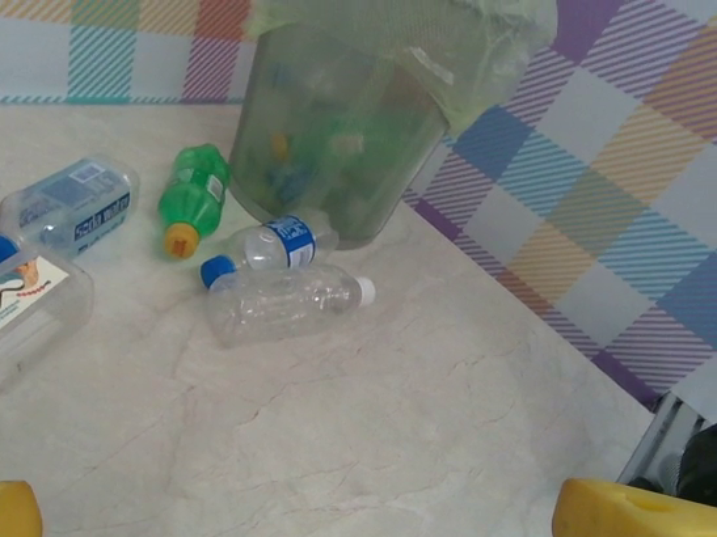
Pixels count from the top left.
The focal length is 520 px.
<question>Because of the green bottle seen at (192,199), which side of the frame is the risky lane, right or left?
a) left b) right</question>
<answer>a</answer>
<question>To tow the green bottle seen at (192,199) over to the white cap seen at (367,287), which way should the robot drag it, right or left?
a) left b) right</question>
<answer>b</answer>
